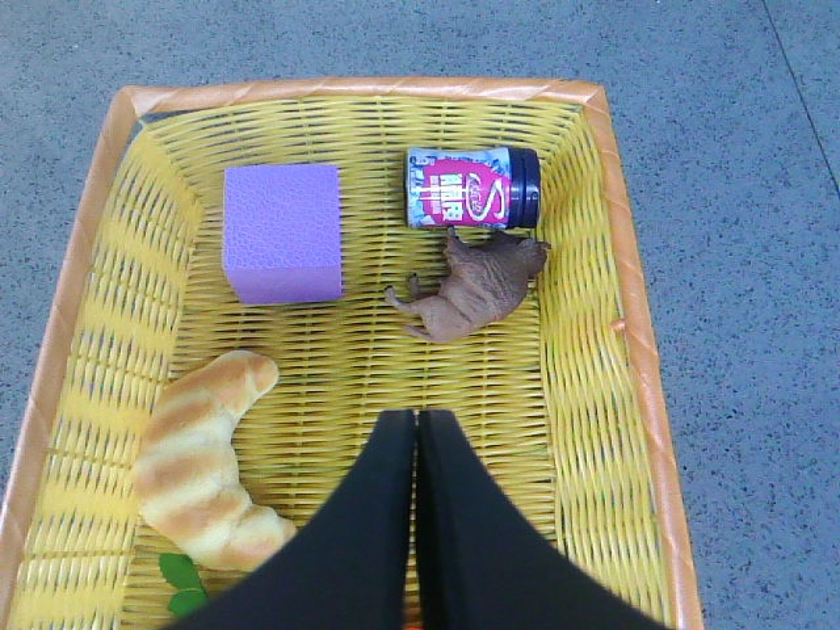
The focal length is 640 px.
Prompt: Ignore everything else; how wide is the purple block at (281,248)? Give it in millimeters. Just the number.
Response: 60

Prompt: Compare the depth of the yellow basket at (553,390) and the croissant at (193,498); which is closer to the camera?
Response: croissant

